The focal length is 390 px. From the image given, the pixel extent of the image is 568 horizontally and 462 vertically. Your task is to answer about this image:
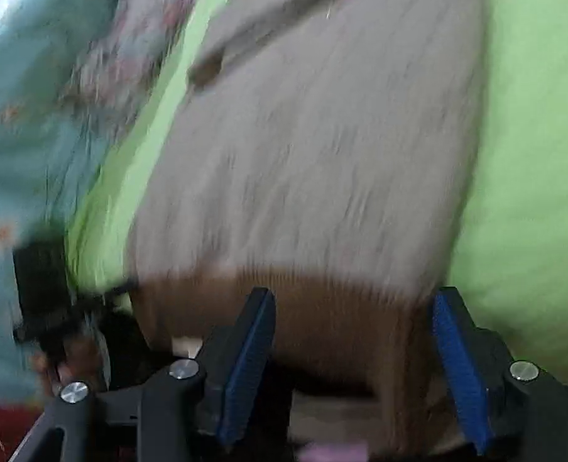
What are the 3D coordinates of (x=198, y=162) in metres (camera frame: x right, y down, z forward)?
(-0.089, -0.068, 0.386)

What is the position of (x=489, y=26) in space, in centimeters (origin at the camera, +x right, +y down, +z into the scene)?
(9.2, -9.4, 14.1)

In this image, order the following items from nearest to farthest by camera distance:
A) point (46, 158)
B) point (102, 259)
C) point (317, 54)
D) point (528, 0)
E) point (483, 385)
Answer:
point (483, 385), point (528, 0), point (317, 54), point (102, 259), point (46, 158)

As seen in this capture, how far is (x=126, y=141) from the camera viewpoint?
819mm

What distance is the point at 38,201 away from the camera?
2.438 feet

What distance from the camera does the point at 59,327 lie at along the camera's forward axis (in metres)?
0.35

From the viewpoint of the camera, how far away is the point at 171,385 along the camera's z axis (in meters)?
0.08

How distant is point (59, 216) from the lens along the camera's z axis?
77.0 cm

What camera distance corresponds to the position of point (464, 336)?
0.09 metres

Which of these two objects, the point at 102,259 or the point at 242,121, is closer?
the point at 242,121

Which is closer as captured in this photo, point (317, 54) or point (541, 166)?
point (541, 166)

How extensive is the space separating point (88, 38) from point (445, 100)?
96.5cm

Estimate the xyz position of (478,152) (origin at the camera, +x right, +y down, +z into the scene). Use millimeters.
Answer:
(72, -29, 129)

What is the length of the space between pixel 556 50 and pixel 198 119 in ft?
1.32

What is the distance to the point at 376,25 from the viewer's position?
23.2 cm

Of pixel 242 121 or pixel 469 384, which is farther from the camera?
pixel 242 121

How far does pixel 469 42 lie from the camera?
0.470 feet

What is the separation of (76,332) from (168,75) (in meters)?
0.59

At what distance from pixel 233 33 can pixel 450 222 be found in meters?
0.43

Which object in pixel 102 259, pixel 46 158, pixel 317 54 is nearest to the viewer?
pixel 317 54

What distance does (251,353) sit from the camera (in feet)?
0.32

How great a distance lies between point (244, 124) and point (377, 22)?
153 millimetres

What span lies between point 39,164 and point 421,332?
0.89m
